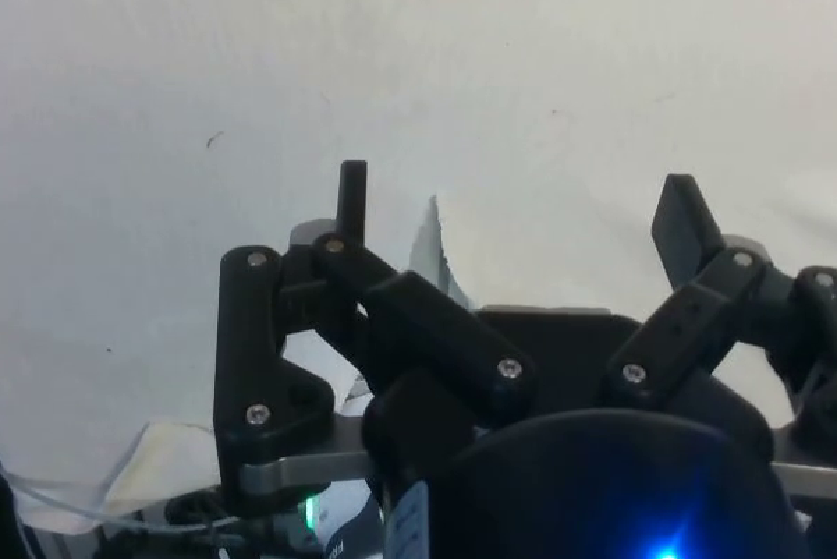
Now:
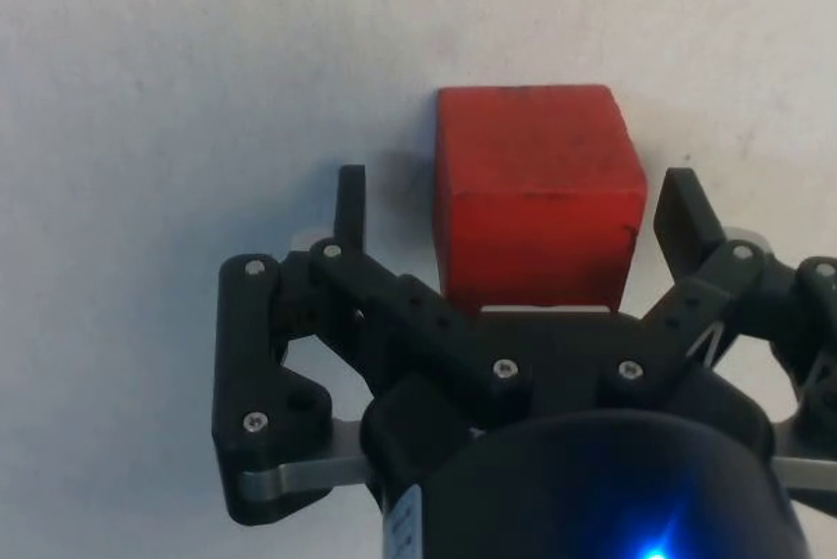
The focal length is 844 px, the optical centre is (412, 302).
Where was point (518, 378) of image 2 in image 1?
moved
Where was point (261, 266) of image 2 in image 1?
moved
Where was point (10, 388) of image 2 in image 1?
[65, 42]
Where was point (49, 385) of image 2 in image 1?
[89, 40]
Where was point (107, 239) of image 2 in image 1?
out of view
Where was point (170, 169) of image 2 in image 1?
out of view
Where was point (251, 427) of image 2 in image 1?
moved
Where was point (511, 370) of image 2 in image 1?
moved
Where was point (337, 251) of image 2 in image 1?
moved
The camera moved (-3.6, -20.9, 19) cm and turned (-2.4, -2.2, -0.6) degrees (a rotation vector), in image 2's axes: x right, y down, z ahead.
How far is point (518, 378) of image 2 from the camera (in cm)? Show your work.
Match in image 1: it moved, so can't triangulate
Estimated depth ≈ 13.5 cm
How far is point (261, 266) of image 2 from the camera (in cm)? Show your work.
Match in image 1: it moved, so can't triangulate
Estimated depth ≈ 18.3 cm
